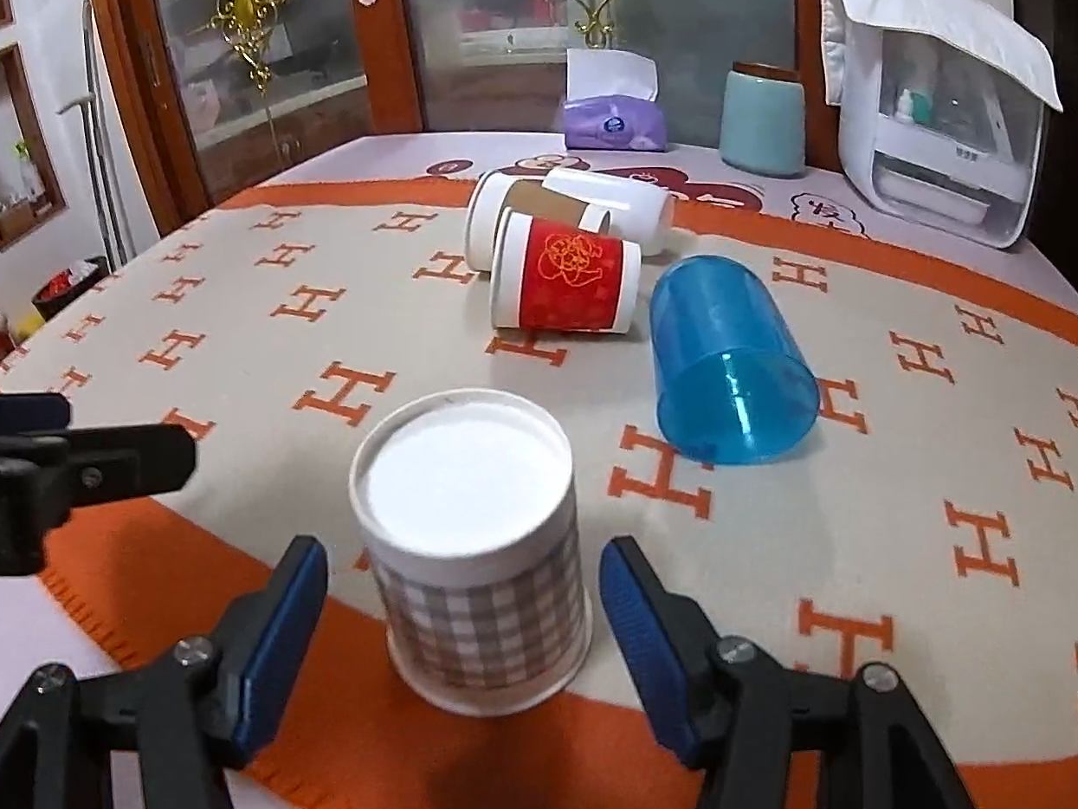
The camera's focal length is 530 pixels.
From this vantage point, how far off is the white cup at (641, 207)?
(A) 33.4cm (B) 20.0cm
(A) 33.4cm

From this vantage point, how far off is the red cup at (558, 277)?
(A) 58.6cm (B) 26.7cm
(B) 26.7cm

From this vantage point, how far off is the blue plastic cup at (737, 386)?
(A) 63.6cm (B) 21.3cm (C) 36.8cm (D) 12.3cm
(B) 21.3cm

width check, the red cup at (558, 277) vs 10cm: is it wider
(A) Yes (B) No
(B) No

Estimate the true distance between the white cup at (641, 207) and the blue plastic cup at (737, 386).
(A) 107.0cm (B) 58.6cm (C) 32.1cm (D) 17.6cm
(D) 17.6cm

